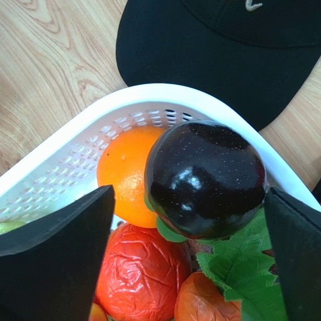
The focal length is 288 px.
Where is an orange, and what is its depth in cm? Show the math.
Position in the image: (121, 167)
Edge pixels: (125, 220), (132, 128)
Span in pixels = √((132 - 125)² + (220 - 128)²) = 92 px
Real span ≈ 6.4 cm
Distance from the camera = focal length · real span / span in pixels = 288 · 6.4 / 92 = 20.0 cm
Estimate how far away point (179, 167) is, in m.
0.130
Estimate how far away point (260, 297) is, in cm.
14.3
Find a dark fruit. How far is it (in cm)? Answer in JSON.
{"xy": [205, 177], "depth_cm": 12.7}
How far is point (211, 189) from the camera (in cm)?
12.7
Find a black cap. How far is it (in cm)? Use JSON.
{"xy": [228, 47], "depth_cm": 22.0}
